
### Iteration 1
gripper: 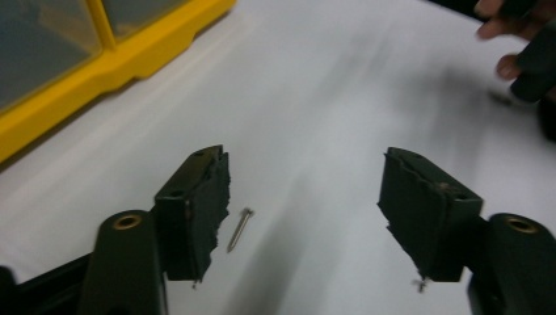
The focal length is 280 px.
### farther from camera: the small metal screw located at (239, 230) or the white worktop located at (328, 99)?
the white worktop

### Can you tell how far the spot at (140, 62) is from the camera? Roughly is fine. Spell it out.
nineteen centimetres

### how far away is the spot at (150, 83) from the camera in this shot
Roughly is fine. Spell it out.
twenty centimetres


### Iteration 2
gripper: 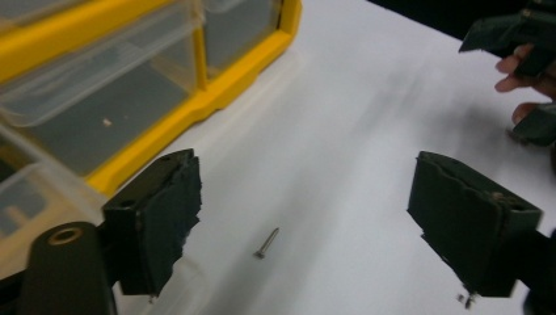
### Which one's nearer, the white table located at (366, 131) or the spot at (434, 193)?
the spot at (434, 193)

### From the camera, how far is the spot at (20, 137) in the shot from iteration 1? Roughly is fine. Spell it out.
fourteen centimetres

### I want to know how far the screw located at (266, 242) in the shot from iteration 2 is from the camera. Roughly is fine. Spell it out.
twenty centimetres

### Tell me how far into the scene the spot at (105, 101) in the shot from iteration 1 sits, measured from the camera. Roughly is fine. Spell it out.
eighteen centimetres

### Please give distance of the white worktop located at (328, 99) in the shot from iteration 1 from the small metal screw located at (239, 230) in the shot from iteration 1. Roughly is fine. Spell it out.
twelve centimetres

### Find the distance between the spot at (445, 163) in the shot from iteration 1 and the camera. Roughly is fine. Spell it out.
twenty centimetres

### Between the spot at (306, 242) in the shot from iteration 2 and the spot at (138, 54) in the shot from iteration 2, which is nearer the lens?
the spot at (138, 54) in the shot from iteration 2

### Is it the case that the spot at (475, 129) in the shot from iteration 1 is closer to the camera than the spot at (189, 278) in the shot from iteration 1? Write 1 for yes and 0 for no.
0

